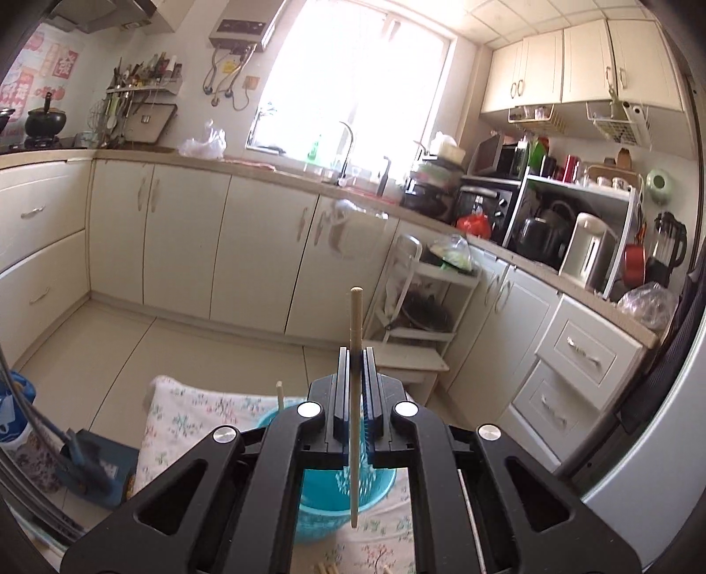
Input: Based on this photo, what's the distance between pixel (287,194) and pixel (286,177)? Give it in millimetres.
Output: 70 mm.
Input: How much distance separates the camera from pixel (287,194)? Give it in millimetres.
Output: 1034 mm.
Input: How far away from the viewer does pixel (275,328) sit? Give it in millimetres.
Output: 1268 mm.
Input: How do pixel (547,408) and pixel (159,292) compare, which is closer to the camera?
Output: Pixel (547,408).
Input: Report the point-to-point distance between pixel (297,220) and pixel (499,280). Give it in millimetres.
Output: 883 mm.
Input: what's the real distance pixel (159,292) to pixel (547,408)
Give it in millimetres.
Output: 1655 mm.
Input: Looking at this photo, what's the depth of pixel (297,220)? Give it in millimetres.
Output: 1084 mm.
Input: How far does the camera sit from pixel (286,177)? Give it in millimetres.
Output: 1006 mm.
